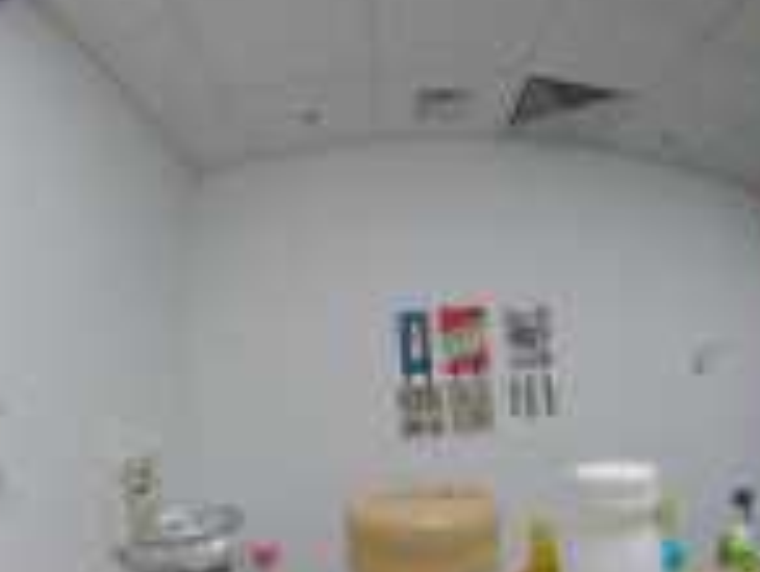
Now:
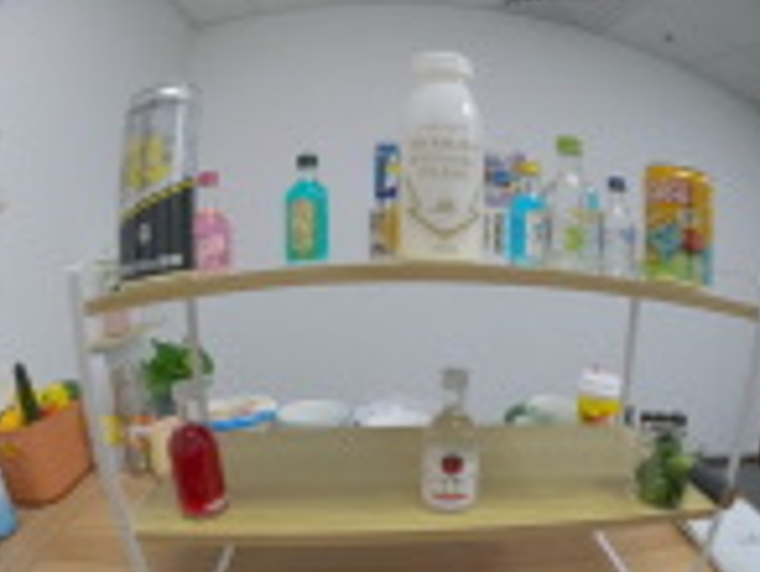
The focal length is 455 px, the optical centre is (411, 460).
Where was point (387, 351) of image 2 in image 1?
hidden
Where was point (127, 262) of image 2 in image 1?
out of view
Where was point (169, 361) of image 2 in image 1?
hidden
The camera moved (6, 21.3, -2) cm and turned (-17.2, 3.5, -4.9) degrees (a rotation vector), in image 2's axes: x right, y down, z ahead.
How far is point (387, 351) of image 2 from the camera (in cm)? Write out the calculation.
Match in image 1: hidden, so can't triangulate
Estimated depth ≈ 208.8 cm
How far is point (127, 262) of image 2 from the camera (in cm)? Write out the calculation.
Match in image 1: out of view, so can't triangulate
Estimated depth ≈ 22.3 cm
